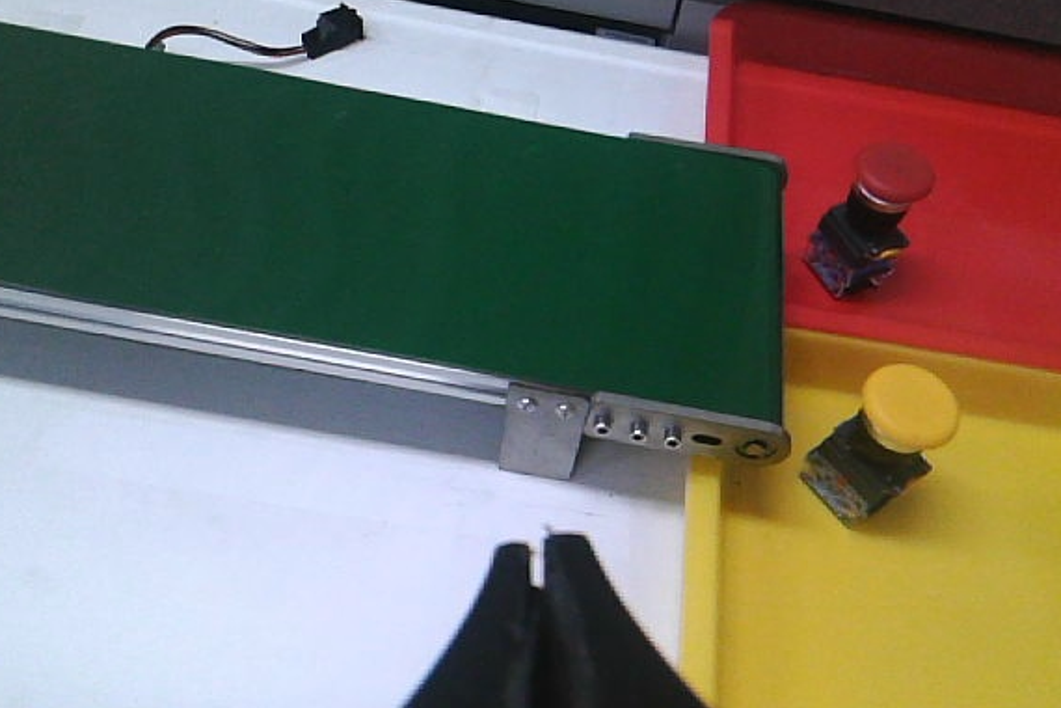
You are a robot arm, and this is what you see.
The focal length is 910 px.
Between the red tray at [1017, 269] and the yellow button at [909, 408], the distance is 0.206 meters.
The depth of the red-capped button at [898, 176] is 0.433 meters.
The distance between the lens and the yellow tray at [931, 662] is 0.379 meters.
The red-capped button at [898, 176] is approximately 0.036 meters in width.
